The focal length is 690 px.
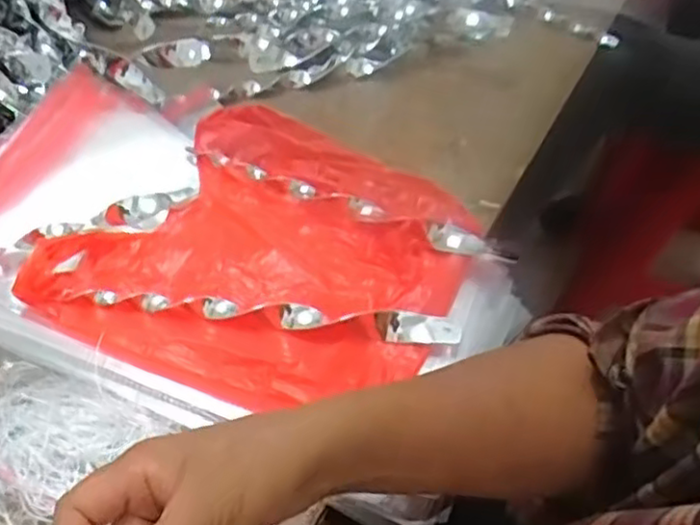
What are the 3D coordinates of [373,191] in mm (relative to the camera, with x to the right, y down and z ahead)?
(16, -58, 606)

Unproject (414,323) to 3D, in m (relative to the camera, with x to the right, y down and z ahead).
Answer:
(0.043, 0.044, 0.496)

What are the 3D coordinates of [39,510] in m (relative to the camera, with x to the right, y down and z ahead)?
(-0.183, 0.146, 0.375)

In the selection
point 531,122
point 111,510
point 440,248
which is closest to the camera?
point 111,510

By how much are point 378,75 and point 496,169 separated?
0.524 feet

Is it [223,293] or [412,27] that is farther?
[412,27]

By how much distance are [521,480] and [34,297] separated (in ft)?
1.133

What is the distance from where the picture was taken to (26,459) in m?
0.390

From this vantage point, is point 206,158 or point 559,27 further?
point 559,27

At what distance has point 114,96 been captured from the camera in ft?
2.025

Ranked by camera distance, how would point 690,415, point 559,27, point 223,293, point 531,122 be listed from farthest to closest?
point 559,27, point 531,122, point 223,293, point 690,415

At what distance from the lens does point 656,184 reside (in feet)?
5.017

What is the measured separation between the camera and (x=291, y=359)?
456 mm

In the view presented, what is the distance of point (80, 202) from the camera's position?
22.09 inches

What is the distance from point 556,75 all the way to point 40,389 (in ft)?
2.153

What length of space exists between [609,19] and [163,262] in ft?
2.231

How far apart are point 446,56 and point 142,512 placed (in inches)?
25.50

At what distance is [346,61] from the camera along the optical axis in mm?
776

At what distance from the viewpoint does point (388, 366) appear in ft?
1.569

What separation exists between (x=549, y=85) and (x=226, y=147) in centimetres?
40.5

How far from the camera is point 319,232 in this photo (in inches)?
22.57

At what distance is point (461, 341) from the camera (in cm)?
50.1
